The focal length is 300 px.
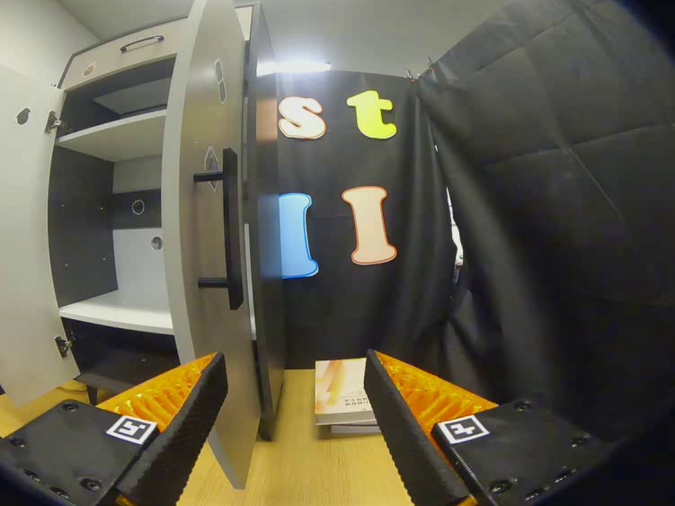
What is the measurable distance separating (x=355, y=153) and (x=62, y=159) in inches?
37.32

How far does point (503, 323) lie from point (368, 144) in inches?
33.91

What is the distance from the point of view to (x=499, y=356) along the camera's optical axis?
76.6cm

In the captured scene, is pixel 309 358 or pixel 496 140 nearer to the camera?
pixel 496 140

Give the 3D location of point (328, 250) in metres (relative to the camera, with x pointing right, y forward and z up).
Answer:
(-0.029, 0.948, 0.010)

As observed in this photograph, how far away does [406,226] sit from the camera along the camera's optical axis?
3.393 ft

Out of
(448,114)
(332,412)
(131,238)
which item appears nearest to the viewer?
(332,412)

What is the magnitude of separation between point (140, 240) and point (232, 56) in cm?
65.1

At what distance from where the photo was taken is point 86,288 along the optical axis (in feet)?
1.720

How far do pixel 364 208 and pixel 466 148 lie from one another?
0.443m

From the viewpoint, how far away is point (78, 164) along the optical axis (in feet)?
1.529

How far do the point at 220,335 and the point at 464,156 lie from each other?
0.972 m

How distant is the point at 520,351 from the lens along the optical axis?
26.91 inches

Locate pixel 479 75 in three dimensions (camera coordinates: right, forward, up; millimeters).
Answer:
(502, 690, 641)

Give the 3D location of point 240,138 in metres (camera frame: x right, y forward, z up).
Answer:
(-0.141, 0.377, 0.193)

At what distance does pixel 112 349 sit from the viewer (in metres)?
0.606

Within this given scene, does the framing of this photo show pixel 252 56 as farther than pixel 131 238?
No

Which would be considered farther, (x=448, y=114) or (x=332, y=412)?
(x=448, y=114)

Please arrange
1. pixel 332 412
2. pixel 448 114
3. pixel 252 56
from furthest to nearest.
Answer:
pixel 448 114, pixel 332 412, pixel 252 56

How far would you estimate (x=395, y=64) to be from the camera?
3.693 feet

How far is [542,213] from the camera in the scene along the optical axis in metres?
0.607

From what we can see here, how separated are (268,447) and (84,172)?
2.904ft

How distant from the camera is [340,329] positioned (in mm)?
958
